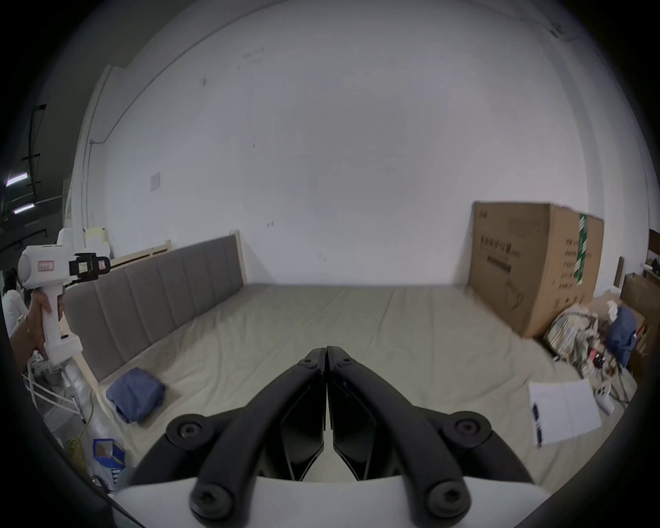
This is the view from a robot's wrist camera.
Calculate the distance from the surface at (187, 273) to the surface at (324, 301).

roughly 729 mm

Check which of the surface at (324, 301) and the surface at (307, 289) is farther from the camera.

the surface at (307, 289)

Guess how far the surface at (187, 273) is from the lens.

roughly 828 mm

I want to know how far the surface at (191, 256) is from the surface at (167, 174).

roughly 1261 mm

Between the surface at (379, 347) and the surface at (191, 256), how much farther out is the latter?

roughly 257 mm

depth check: the surface at (167, 174) vs the surface at (440, 230), which is farther

the surface at (167, 174)

